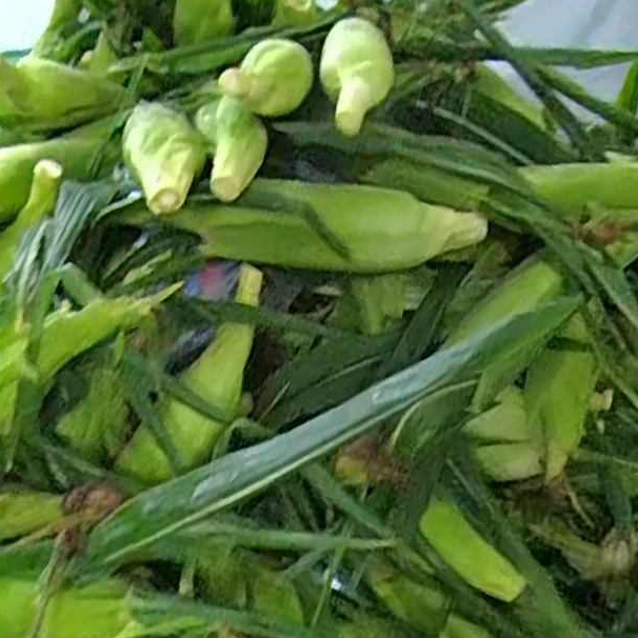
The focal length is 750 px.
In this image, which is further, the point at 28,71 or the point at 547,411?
the point at 28,71

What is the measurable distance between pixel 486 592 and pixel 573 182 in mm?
333

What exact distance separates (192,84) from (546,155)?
1.137 ft

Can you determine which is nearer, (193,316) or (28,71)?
(193,316)

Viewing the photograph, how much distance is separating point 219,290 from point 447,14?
0.343 m

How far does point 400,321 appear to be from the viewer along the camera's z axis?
60.4cm

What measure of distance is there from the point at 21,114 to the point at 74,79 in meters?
0.059

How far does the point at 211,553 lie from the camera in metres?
0.496

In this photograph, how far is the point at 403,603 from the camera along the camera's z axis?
0.544 meters

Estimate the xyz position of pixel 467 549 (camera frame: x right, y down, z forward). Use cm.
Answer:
(10.0, 15.4, 50.3)

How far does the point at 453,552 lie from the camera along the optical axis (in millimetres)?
502

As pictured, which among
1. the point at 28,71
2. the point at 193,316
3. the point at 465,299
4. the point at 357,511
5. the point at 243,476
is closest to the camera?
the point at 243,476

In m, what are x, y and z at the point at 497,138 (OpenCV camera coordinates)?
(0.167, -0.169, 0.707)

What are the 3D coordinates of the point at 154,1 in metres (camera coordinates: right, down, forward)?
(-0.175, -0.336, 0.803)

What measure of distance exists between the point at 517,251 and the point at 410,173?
108mm

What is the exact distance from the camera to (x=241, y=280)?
0.559m

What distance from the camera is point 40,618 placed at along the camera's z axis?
425 millimetres

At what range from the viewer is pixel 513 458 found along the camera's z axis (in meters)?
0.592

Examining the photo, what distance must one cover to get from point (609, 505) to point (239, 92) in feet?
1.345

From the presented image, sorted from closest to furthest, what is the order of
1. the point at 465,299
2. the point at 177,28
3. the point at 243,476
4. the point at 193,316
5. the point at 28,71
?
1. the point at 243,476
2. the point at 193,316
3. the point at 465,299
4. the point at 28,71
5. the point at 177,28

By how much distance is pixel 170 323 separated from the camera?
1.739 feet

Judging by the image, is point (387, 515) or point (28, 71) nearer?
point (387, 515)

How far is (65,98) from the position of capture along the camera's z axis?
71.4 cm
